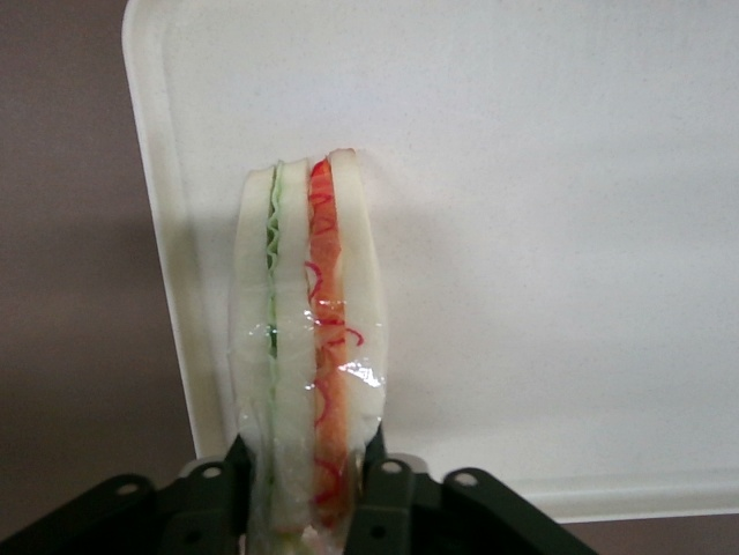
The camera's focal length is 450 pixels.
The spot at pixel column 537, row 50 is how far from the camera? around 188 millimeters
How far is the spot at pixel column 632, row 442 from the spot at pixel column 278, row 501? around 197 millimeters
the depth at the spot at pixel column 278, row 501? around 126 millimeters
